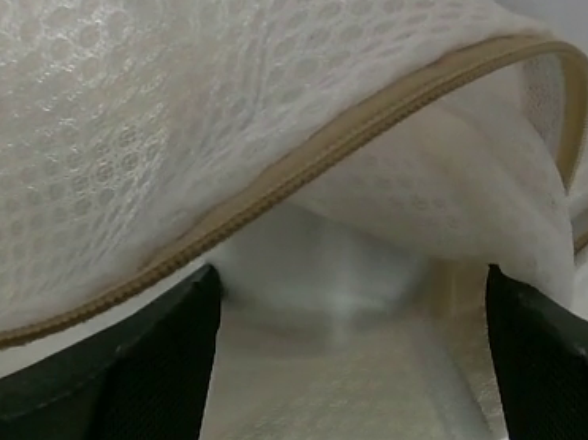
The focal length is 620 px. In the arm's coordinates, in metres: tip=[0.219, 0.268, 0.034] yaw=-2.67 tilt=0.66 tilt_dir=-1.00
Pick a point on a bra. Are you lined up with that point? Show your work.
Bra: at (332, 265)
Spot straight below the gripper: (351, 275)
Gap right in the picture ≈ -0.004 m
Gap up in the picture ≈ 0.002 m
Picture right, in the arm's axes = (cos(yaw), sin(yaw)) = (cos(-2.67), sin(-2.67)) = (-0.891, -0.454)
Picture up, in the arm's axes = (-sin(yaw), cos(yaw)) = (0.454, -0.891)
Move = gap right × picture right + gap up × picture up = -0.004 × (-0.891, -0.454) + 0.002 × (0.454, -0.891) = (0.004, 0.000) m
New position = tip + move = (0.219, 0.268) + (0.004, 0.000) = (0.223, 0.268) m
Distance to move = √(0.004² + 0.000²) = 0.004 m
Lined up (within 0.02 m)? 0.004 < 0.02, so yes
